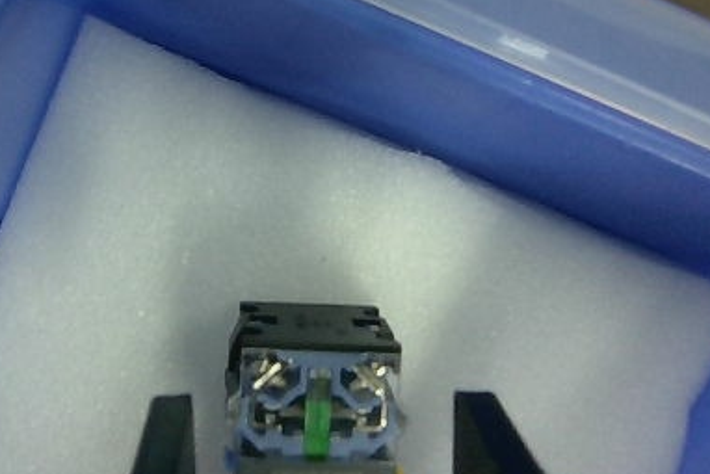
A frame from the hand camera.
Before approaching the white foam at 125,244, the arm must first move 4 centimetres to the left and 3 centimetres up.
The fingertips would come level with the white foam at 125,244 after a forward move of 4 centimetres.
